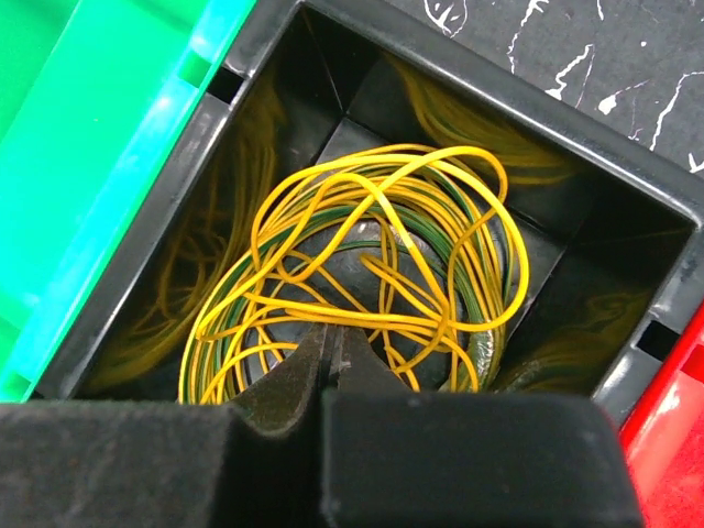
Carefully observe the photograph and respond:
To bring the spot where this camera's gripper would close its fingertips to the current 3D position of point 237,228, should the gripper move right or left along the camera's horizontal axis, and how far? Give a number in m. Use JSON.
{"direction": "left", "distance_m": 0.030}

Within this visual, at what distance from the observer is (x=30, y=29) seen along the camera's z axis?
18.5cm

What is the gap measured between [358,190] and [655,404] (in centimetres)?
10.6

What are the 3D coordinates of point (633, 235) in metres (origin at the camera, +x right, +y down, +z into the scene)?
(0.074, -0.007, 0.124)

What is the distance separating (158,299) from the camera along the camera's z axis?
127 mm

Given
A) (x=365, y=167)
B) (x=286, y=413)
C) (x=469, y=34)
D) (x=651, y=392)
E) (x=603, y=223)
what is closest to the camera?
(x=286, y=413)

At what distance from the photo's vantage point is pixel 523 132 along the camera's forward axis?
0.354ft

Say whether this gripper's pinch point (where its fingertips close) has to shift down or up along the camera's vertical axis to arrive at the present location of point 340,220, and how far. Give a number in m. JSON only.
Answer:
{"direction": "up", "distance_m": 0.035}

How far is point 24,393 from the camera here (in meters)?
0.117

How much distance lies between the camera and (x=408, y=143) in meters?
0.166

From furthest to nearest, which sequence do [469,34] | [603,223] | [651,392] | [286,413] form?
[469,34]
[603,223]
[651,392]
[286,413]

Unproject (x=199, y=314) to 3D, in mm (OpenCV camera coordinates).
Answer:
(-50, 17, 158)

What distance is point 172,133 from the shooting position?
4.44 inches

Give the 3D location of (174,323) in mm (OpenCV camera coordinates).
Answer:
(-54, 18, 145)

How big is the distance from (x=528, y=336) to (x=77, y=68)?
0.680ft

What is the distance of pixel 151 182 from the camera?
113 millimetres

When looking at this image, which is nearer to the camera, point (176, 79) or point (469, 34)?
point (176, 79)

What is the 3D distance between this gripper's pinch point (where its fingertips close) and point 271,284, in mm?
44

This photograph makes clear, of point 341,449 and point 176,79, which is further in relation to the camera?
point 176,79

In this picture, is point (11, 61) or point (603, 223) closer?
point (603, 223)

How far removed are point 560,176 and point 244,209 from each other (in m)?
0.090

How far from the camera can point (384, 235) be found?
0.580 feet

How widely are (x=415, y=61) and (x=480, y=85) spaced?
1.6 cm

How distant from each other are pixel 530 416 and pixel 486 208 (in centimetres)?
14.8

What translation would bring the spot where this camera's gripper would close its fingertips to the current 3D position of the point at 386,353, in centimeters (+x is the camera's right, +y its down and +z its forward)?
(1.8, 1.4, 2.7)

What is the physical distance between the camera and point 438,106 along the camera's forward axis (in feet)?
0.398

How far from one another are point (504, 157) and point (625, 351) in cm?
5.8
